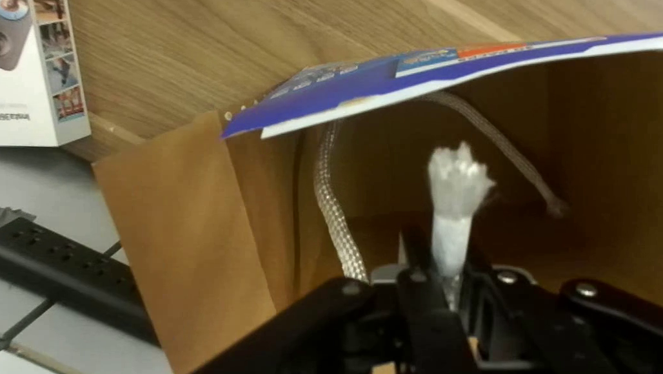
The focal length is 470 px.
Q: Which has the larger depth value, the spot at column 558, row 156 or the spot at column 214, row 145?
A: The spot at column 558, row 156, it's more distant.
Q: How far apart, point to point, are the spot at column 233, row 307 and the spot at column 191, row 193?
A: Roughly 77 millimeters.
Q: Is the spot at column 495, row 323 set back farther from the camera than the spot at column 115, row 269?
A: no
Q: How far is it from the spot at column 495, row 323 over to the spot at column 558, row 156?
A: I get 381 millimeters.
Q: Guess how far the spot at column 191, row 193 is from the lens.
A: It's about 261 millimeters away.
Q: Is the spot at column 233, row 307 farther from the camera than the spot at column 342, row 154, or is it the other way around?
A: That would be the spot at column 342, row 154.
Q: Distance, the spot at column 115, row 269 to the spot at column 214, row 145?
A: About 207 millimeters apart.
